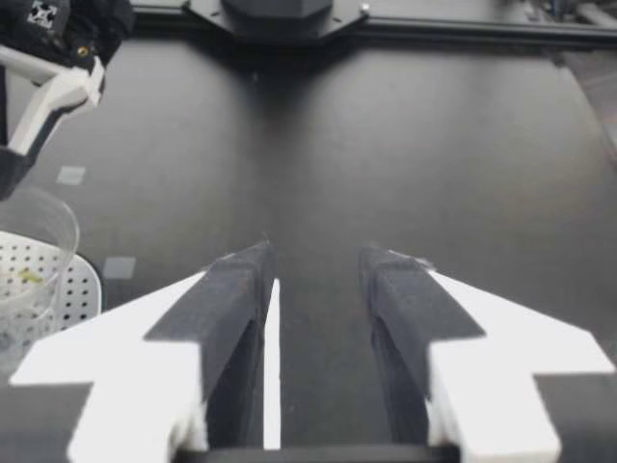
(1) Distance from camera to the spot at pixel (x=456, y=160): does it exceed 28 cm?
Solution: Yes
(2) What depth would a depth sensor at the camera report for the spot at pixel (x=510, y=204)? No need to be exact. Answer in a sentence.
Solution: That's 50 cm.
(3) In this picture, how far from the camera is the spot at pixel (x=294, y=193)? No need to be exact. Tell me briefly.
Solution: About 49 cm from the camera.
